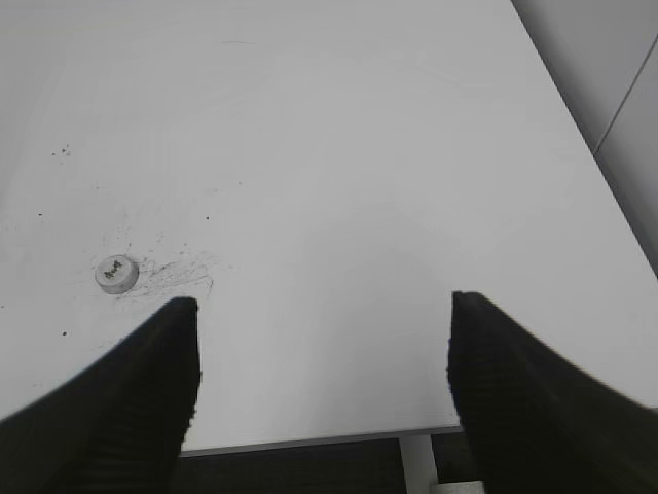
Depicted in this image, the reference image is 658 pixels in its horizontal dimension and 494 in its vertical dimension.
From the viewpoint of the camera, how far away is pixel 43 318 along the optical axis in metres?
0.377

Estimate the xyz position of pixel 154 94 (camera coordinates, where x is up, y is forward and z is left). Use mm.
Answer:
(138, 524, 182)

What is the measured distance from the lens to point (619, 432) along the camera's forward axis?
0.067m

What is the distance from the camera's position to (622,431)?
0.067m

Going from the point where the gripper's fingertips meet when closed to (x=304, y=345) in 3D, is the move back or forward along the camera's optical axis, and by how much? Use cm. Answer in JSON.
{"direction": "forward", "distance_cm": 23.6}

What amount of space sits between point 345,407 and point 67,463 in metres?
0.287

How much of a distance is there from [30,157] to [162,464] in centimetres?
46.7

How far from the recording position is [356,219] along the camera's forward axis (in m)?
0.420

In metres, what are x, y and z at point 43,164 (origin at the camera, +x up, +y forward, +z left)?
(0.059, 0.472, 0.267)

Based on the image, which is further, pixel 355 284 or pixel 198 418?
pixel 355 284

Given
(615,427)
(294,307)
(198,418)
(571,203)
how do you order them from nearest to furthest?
(615,427)
(198,418)
(294,307)
(571,203)

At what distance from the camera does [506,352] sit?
90 mm

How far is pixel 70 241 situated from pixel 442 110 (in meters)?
0.354

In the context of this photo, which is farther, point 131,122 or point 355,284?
point 131,122

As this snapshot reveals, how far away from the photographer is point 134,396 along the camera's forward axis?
0.084m

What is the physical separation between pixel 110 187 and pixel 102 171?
0.024 m

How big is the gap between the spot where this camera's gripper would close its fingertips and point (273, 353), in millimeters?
245

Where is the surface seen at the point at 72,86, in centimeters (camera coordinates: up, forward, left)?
(14.8, 53.5, 27.2)

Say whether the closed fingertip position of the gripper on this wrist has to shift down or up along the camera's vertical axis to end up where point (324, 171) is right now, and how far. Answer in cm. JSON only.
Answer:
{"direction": "up", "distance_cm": 7.6}

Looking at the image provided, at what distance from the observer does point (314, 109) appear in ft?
1.645

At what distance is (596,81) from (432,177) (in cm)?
18.3

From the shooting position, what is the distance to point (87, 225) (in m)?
0.427

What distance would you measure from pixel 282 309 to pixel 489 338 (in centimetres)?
29.0

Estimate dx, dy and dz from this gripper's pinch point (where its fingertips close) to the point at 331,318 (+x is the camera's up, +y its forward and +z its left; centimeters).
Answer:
(-4.1, 24.7, -0.1)

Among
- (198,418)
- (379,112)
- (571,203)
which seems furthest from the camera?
(379,112)

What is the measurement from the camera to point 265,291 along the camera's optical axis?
383 mm

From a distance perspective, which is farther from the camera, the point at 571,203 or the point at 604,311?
the point at 571,203
